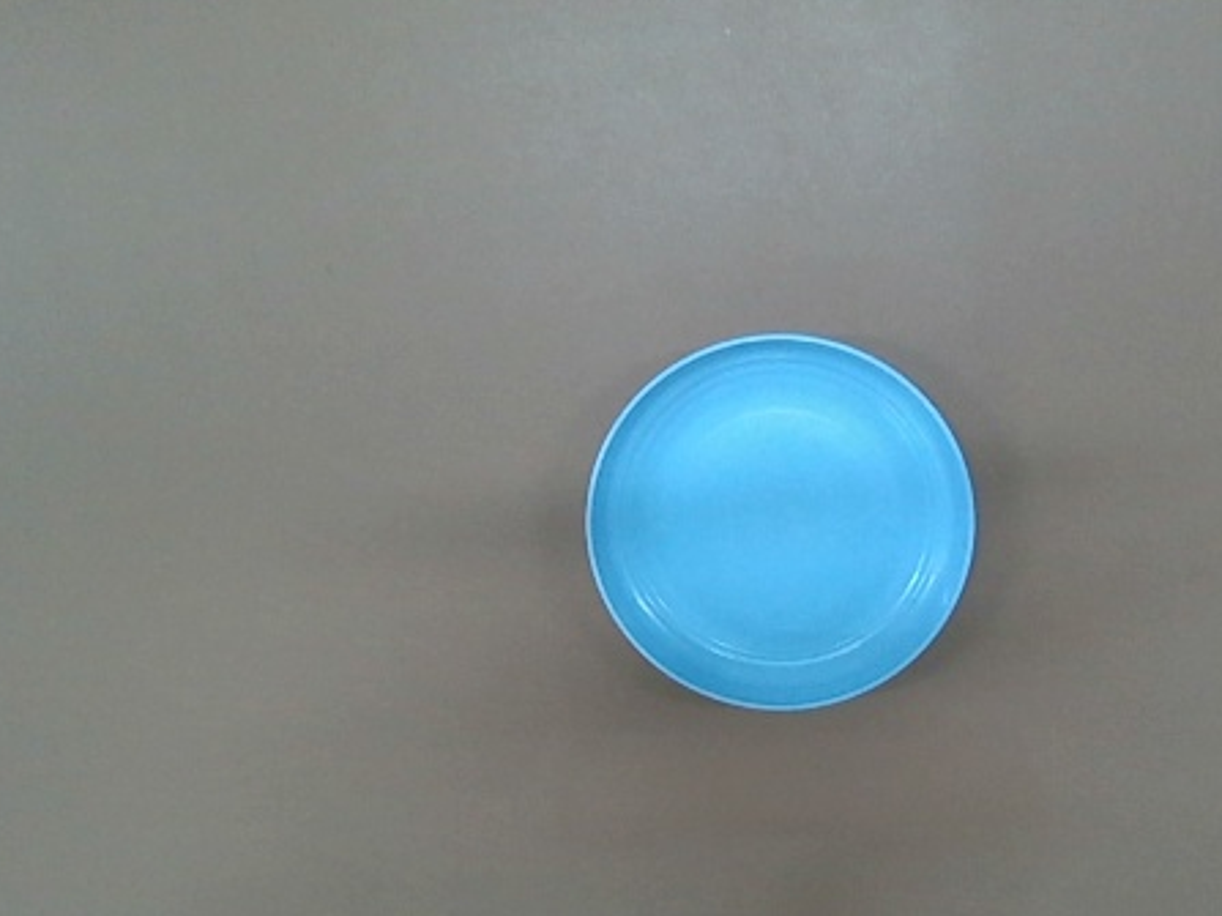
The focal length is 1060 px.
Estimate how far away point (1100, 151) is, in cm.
50.8
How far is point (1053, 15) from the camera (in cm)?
49.3
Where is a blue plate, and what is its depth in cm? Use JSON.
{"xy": [783, 496], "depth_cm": 55.3}
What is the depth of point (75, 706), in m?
0.606
